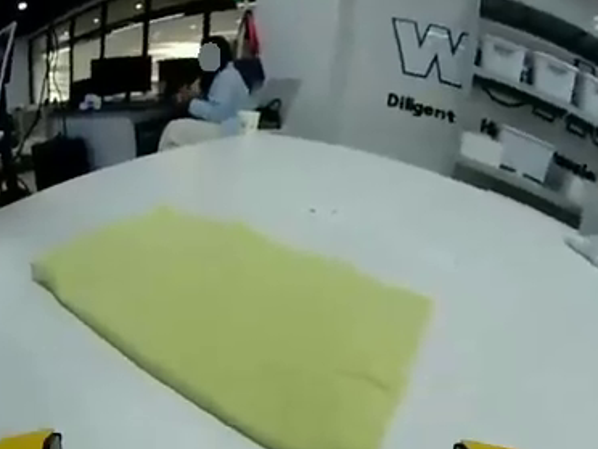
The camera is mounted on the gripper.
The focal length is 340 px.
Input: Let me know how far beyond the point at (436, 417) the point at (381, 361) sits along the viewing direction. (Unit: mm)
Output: Something like 44 millimetres.
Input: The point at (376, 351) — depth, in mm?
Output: Looks like 257 millimetres.
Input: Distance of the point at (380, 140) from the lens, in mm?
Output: Looks like 2600 millimetres.
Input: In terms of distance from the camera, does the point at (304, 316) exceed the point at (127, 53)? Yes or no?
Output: no
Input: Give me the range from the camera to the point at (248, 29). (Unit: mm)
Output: Roughly 2361 millimetres from the viewpoint.
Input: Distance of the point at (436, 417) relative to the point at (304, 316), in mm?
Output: I'd say 140 millimetres.
